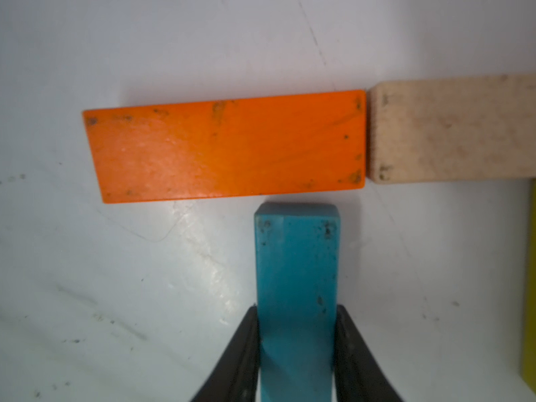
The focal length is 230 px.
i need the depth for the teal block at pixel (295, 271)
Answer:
7.4cm
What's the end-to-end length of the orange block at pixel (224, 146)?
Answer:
8.7cm
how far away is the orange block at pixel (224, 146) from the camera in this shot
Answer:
7.1cm
